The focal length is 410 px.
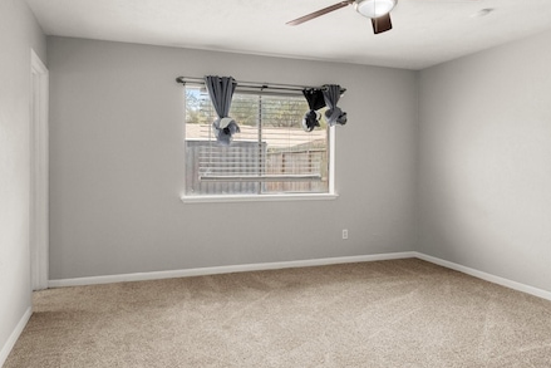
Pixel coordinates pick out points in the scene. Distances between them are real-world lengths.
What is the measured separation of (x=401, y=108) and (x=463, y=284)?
2239 millimetres

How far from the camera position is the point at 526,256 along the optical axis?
4.14 meters

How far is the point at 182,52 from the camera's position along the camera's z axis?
4197mm

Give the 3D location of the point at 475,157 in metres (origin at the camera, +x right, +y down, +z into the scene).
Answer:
(2.16, -0.30, 4.62)

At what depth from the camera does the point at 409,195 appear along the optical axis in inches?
214

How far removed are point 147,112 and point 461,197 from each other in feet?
11.9

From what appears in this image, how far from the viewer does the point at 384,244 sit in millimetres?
5302

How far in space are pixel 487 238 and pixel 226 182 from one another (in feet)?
9.33

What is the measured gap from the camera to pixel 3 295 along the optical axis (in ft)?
7.76

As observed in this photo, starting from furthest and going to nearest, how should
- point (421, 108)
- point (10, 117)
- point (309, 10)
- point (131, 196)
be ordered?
point (421, 108) > point (131, 196) > point (309, 10) > point (10, 117)

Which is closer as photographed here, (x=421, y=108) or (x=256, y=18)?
(x=256, y=18)

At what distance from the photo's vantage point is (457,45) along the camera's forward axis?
4.29 meters

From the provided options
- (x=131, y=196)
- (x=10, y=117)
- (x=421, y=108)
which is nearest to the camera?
(x=10, y=117)

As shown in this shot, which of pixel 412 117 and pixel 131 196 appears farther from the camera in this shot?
pixel 412 117

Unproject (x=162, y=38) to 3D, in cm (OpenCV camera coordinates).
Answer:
(-111, -143, 385)

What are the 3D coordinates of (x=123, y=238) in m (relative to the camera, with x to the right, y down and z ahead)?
(-1.55, 0.54, 4.03)

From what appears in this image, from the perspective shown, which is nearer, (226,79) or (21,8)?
(21,8)

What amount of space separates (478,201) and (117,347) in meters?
3.89

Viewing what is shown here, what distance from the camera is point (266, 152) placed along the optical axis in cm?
475

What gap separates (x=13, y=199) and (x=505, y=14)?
13.1 feet

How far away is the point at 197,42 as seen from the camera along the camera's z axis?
4012 mm

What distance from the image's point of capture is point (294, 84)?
474cm

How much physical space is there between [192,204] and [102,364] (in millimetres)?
2105
